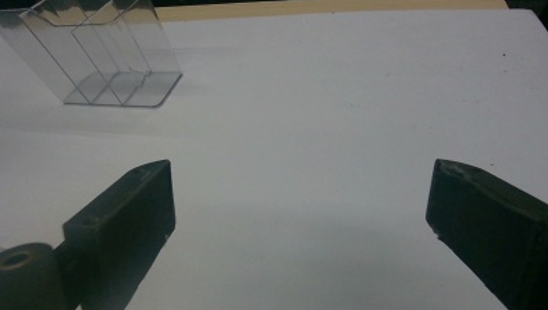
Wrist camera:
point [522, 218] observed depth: 6.4 cm
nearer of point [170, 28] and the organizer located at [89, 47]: the organizer located at [89, 47]
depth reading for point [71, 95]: 29.8 cm
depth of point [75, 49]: 25.0 cm
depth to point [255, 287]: 16.5 cm
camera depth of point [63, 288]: 5.5 cm
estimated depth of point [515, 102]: 22.3 cm
